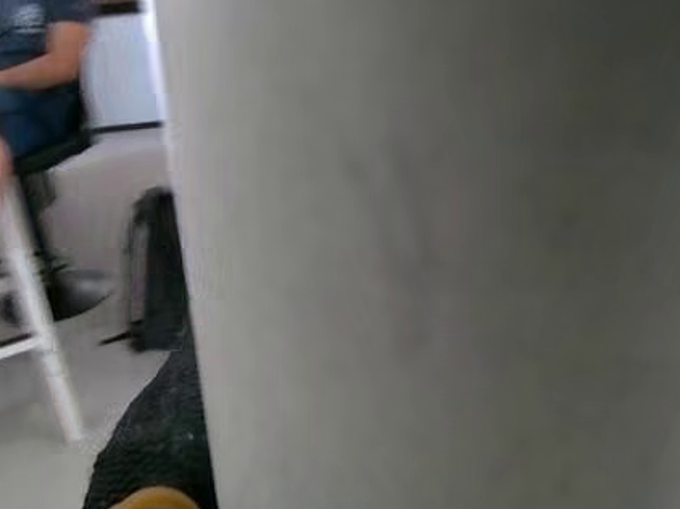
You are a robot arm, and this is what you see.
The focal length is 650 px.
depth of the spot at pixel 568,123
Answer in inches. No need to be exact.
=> 2 in
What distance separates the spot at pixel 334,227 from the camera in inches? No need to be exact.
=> 2 in
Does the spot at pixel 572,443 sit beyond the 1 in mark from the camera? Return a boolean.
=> true
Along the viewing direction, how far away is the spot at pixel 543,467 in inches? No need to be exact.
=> 2 in
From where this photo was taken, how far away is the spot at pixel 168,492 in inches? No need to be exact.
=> 3 in
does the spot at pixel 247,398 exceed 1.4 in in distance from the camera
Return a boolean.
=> true
